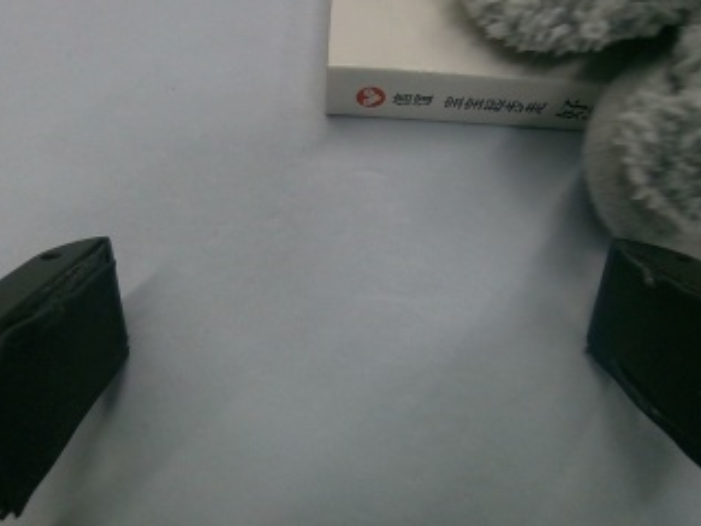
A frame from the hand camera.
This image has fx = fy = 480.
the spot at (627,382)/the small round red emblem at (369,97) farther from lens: the small round red emblem at (369,97)
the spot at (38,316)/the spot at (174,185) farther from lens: the spot at (174,185)
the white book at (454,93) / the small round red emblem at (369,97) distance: 2.0cm
